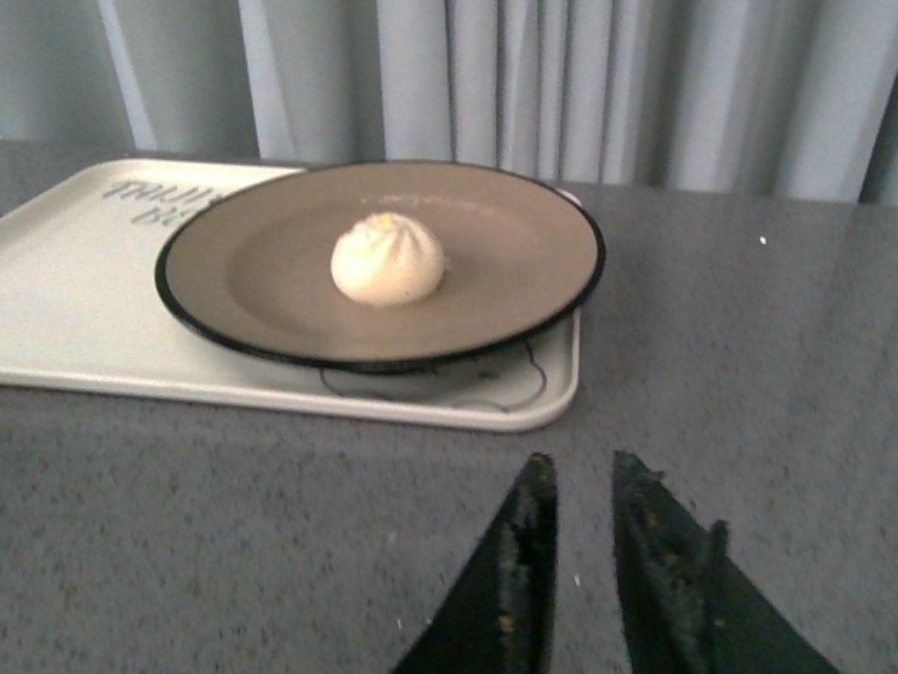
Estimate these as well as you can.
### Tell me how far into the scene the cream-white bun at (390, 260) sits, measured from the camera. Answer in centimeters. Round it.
Approximately 35cm.

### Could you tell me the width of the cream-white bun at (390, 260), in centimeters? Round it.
Approximately 6cm.

